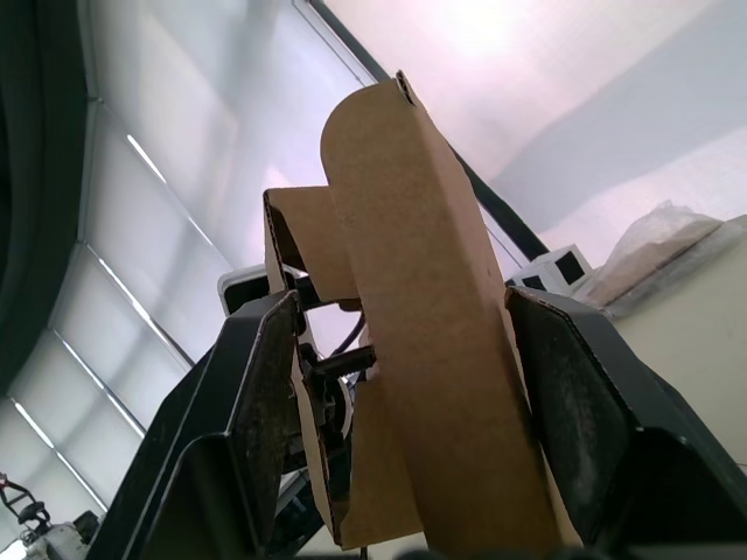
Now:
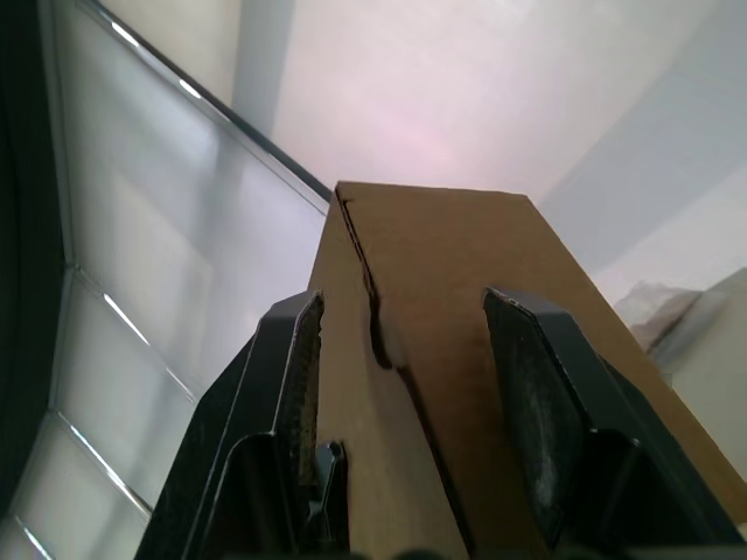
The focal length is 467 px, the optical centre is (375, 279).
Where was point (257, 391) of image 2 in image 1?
on the gripper
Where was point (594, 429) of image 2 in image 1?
on the gripper
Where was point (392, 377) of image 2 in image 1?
moved
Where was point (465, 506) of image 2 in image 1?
on the gripper
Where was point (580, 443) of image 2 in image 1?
on the gripper
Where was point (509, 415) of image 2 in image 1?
on the gripper
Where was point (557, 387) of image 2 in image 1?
on the gripper
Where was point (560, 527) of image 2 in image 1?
on the gripper
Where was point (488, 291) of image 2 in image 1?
on the gripper
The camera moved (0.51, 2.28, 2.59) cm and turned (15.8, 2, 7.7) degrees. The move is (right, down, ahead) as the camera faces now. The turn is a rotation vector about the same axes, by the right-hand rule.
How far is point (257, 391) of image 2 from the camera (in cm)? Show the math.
Match in image 1: it moves with the camera, so can't triangulate
Estimated depth ≈ 6.6 cm
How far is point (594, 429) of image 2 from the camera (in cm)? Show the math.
Match in image 1: it moves with the camera, so can't triangulate
Estimated depth ≈ 6.0 cm
